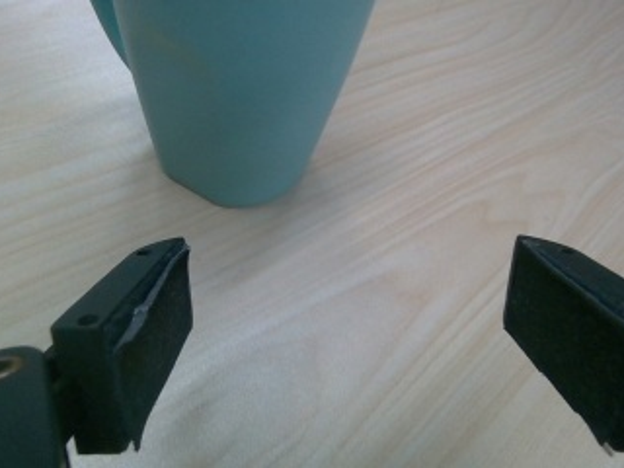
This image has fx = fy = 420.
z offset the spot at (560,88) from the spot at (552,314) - 9 inches
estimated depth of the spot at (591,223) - 9 inches
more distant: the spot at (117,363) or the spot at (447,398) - the spot at (447,398)
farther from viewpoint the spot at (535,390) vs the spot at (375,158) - the spot at (375,158)
